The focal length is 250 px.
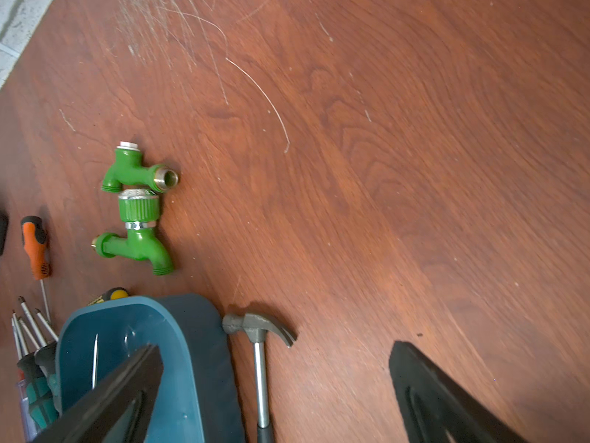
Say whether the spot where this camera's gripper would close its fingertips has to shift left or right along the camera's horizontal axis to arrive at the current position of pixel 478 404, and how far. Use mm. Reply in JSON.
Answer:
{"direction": "right", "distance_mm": 55}

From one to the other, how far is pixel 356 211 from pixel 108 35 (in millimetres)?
373

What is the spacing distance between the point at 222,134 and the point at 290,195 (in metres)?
0.090

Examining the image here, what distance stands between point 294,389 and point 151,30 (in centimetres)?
37.9

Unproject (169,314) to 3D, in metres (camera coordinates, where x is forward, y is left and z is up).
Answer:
(0.178, 0.093, -0.064)

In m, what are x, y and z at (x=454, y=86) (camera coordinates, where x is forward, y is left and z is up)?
(0.174, -0.107, 0.085)

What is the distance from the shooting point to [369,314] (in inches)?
7.52

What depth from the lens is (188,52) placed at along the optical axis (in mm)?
252

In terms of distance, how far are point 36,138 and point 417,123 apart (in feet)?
1.674

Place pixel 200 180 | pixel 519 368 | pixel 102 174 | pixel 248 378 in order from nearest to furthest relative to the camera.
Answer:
pixel 519 368 → pixel 248 378 → pixel 200 180 → pixel 102 174

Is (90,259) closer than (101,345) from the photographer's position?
No

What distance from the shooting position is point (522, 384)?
16.2 centimetres

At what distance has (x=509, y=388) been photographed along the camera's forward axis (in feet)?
0.537

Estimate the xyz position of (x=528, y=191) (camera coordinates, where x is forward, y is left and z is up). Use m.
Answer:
(0.161, -0.143, 0.017)

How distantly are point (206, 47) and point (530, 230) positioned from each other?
0.300 metres

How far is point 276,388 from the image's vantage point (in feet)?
0.702

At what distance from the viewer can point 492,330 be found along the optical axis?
0.167m

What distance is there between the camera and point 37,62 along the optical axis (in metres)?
0.358

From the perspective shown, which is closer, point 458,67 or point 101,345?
point 458,67

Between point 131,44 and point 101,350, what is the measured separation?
328 mm

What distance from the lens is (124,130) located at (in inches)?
11.15

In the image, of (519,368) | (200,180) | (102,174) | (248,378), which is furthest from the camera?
(102,174)

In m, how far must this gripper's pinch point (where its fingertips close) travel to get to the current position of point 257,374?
0.138

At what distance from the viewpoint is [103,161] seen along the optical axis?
0.297 metres

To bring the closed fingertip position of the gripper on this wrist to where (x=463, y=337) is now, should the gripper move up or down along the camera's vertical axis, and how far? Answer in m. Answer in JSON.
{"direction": "down", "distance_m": 0.022}

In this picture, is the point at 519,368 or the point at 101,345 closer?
the point at 519,368

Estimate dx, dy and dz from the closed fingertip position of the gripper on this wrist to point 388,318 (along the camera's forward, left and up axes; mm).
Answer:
(91, -73, -16)
